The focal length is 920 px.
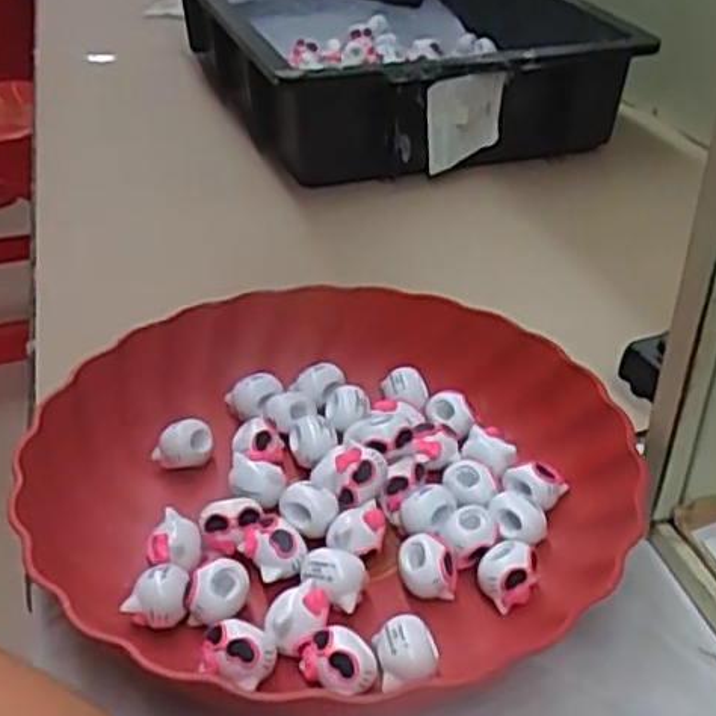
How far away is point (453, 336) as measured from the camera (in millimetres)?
459

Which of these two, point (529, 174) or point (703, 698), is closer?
point (703, 698)

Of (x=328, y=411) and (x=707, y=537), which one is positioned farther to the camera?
(x=328, y=411)

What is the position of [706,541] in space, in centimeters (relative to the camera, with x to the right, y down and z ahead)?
(14.5, 7.7, 37.4)

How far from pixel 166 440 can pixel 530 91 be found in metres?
0.42

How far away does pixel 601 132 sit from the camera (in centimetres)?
74.6

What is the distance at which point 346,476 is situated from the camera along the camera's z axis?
38.0 cm

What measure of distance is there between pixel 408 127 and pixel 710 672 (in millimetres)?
458

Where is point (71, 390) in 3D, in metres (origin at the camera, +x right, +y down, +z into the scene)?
(-0.126, 0.014, 0.410)

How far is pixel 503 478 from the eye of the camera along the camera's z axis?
407mm

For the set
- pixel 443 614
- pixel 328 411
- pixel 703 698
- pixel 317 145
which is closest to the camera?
pixel 703 698

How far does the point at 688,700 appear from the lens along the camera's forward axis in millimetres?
329

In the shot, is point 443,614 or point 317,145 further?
point 317,145

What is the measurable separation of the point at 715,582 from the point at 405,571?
125 millimetres

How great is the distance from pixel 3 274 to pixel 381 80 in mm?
1476

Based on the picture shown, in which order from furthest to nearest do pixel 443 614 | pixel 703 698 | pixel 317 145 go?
1. pixel 317 145
2. pixel 443 614
3. pixel 703 698

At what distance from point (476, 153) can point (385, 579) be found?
434mm

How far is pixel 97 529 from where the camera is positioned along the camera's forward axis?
1.265 feet

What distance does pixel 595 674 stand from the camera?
33.7cm

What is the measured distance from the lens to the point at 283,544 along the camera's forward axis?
0.36 metres

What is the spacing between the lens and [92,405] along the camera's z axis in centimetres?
42.0

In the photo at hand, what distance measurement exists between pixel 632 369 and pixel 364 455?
186mm

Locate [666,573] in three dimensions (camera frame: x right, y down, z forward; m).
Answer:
(0.129, 0.090, 0.374)
